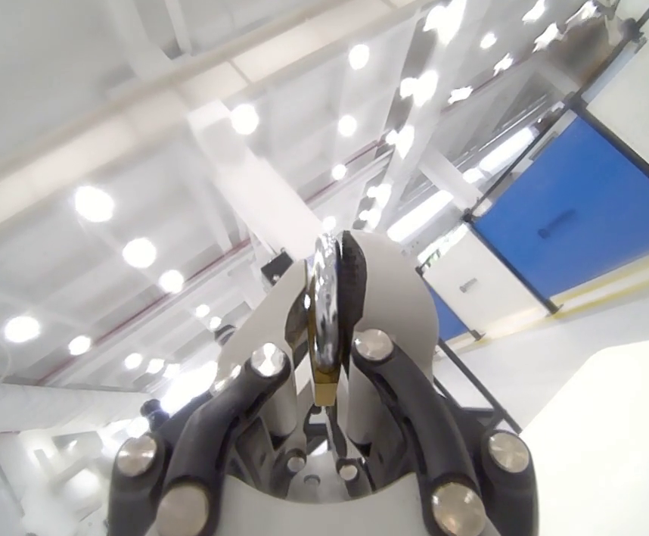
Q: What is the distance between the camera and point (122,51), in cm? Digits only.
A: 221.8
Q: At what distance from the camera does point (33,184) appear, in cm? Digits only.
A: 206.0
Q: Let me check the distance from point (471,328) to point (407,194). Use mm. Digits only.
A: 2329
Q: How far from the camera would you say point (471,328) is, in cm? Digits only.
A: 409.5
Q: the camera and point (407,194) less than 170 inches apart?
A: no
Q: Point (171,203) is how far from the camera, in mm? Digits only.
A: 3339
